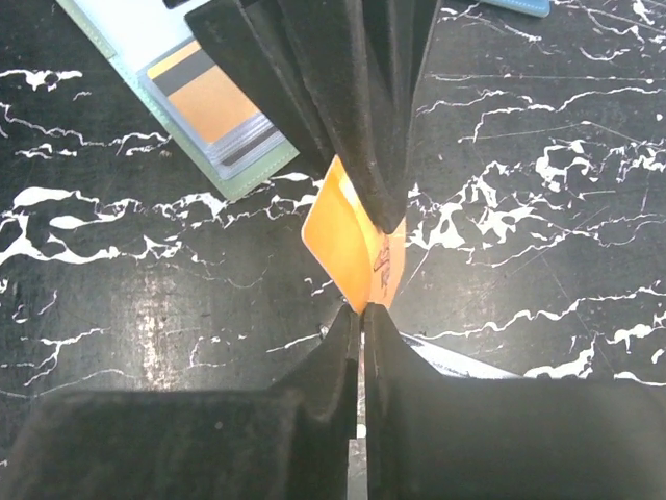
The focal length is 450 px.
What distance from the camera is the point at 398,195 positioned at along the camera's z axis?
13.8cm

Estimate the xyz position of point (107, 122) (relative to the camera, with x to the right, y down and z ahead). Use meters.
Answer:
(-0.120, -0.068, 0.251)

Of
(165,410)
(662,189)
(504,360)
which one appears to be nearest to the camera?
(165,410)

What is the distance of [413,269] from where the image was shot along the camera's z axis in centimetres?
26.2

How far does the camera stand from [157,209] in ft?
0.81

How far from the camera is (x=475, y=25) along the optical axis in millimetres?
289

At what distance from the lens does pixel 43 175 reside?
0.24m

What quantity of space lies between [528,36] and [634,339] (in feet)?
0.69

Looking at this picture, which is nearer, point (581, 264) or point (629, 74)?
point (581, 264)

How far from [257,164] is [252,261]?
0.173ft

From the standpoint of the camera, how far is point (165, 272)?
24.5cm

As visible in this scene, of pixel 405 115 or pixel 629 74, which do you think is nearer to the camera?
pixel 405 115

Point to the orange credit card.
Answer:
(342, 245)

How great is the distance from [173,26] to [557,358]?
0.29m

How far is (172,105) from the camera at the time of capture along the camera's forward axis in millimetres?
240

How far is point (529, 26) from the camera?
295 millimetres

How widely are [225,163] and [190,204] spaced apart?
3.1cm

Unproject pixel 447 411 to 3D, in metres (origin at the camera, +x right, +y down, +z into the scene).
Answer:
(0.010, 0.015, 0.040)
